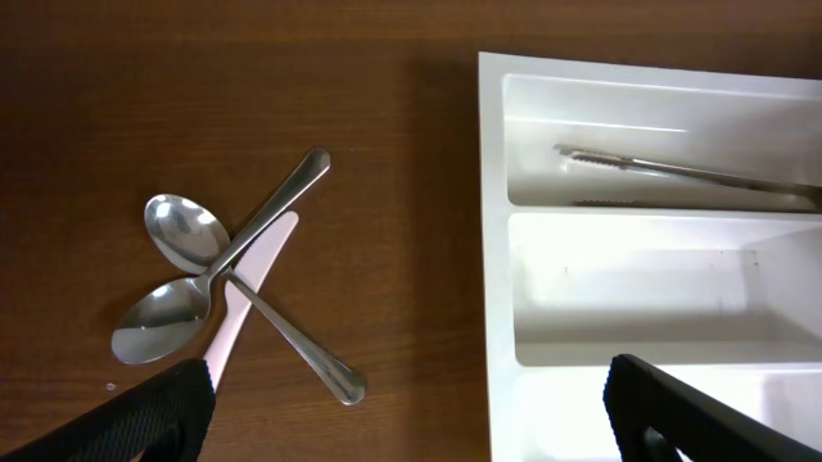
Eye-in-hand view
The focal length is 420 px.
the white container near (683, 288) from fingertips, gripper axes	right: 21.4 cm; down: 11.1 cm; forward: 20.3 cm
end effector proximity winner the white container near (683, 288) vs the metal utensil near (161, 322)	the metal utensil
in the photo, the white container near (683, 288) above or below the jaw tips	above
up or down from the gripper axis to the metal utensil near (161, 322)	down
